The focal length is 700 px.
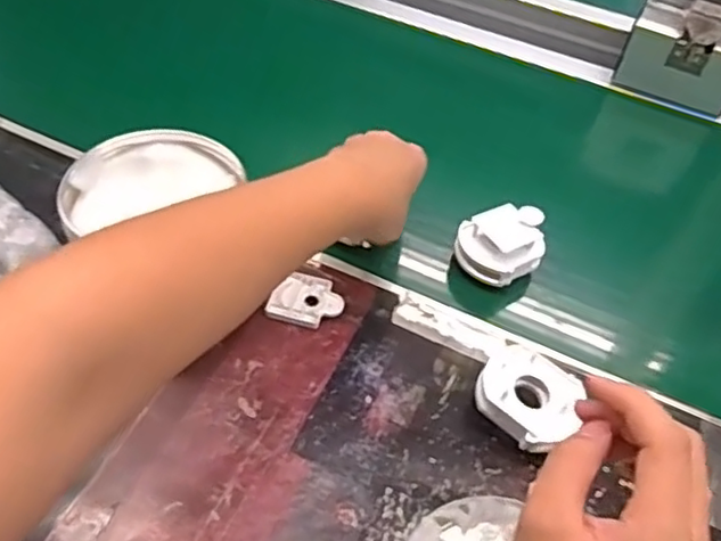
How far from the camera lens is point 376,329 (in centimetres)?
54.4

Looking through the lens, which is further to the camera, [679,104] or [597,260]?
[597,260]

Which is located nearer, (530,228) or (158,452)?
(158,452)

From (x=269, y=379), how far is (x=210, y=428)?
0.06 m

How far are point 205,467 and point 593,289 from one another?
78.2cm

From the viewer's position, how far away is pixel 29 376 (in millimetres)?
249

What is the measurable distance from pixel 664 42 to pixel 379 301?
45.4 centimetres

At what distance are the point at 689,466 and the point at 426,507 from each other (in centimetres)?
18.9

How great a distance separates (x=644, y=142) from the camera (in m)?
0.85

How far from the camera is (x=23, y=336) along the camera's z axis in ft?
0.82

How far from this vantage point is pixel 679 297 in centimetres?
101.4

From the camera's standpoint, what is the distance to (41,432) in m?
0.25

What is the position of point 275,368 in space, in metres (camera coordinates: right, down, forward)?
(-0.063, 0.072, 0.514)

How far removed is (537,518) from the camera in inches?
12.99

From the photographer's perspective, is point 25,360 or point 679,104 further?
point 679,104

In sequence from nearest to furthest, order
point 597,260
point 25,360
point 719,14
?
point 25,360 < point 719,14 < point 597,260

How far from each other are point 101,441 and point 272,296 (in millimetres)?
266

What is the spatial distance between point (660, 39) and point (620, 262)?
1.198 feet

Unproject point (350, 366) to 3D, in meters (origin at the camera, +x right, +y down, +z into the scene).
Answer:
(-0.008, 0.071, 0.520)

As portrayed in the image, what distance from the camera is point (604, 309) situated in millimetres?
1083

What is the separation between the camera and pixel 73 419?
264mm

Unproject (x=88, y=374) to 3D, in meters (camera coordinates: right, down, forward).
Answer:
(-0.105, 0.040, 0.269)

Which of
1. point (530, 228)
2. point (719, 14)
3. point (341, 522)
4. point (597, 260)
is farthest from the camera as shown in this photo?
point (597, 260)
